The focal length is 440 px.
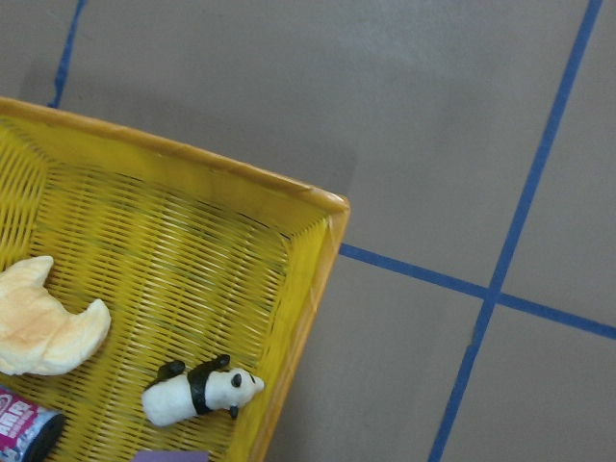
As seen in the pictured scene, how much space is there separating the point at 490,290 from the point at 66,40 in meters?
0.413

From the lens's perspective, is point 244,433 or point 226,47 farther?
point 226,47

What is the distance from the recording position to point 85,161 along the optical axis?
36.0 cm

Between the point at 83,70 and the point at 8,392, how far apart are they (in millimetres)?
273

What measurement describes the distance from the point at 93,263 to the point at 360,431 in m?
0.265

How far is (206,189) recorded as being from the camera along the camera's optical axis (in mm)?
346

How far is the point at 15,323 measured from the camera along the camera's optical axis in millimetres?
335

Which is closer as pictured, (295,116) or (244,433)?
(244,433)

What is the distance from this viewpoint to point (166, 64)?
37.4cm

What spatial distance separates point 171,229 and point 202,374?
119 millimetres

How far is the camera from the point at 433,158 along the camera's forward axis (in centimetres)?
36.7

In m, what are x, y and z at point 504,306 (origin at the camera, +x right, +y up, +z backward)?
(0.162, -0.064, -0.369)

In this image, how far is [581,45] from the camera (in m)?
0.358

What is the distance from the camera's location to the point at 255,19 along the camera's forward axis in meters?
0.369

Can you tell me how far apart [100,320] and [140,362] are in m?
0.049

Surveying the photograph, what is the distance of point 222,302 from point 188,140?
0.458ft

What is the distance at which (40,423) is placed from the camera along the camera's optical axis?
346 millimetres

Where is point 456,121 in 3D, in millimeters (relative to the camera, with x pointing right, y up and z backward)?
(121, 88, -365)

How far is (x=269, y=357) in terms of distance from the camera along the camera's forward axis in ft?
1.135

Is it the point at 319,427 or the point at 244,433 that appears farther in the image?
the point at 319,427

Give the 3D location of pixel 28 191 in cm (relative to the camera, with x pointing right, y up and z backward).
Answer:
(-22.8, 3.1, -36.1)
